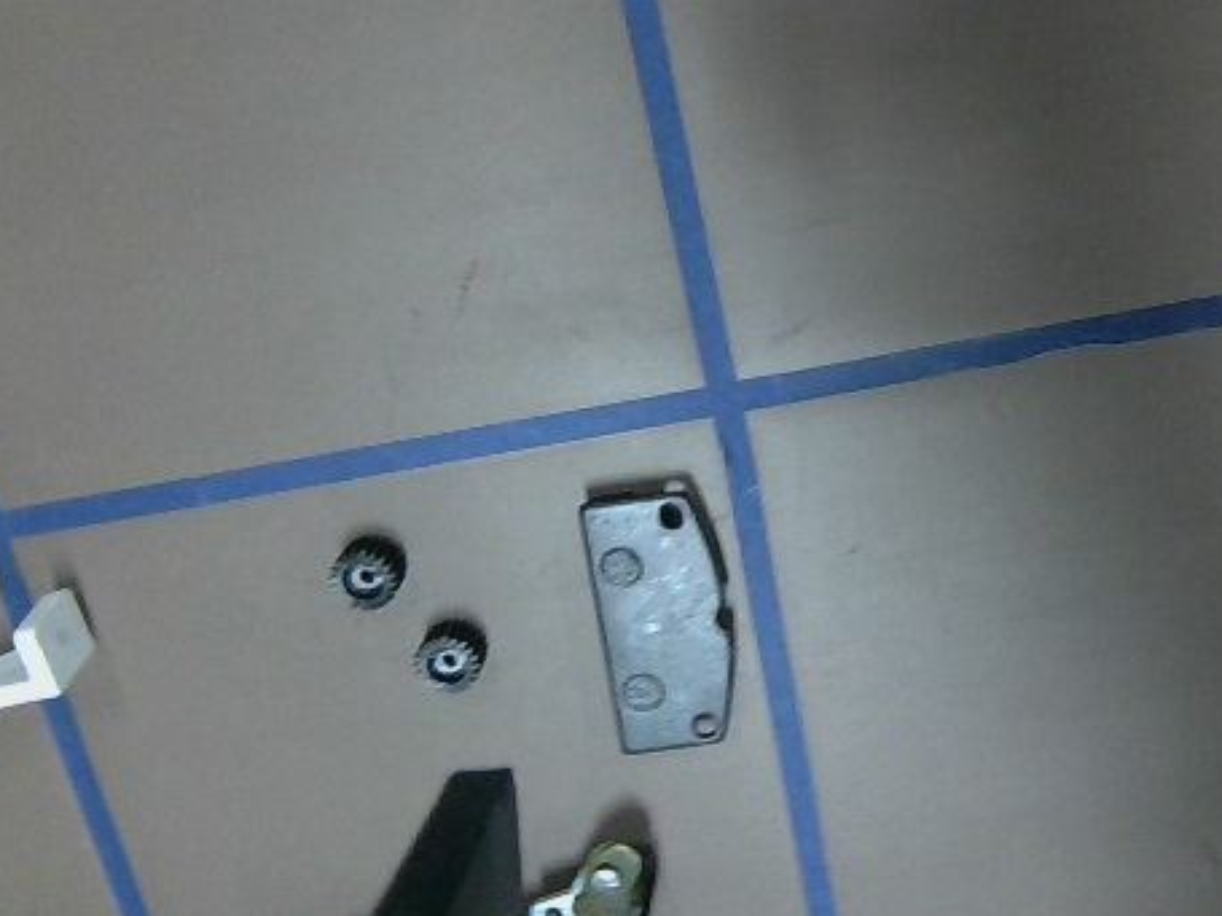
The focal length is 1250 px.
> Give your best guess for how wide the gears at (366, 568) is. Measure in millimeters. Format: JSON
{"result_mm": 22}
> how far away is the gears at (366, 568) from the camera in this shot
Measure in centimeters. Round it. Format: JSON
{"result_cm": 40}
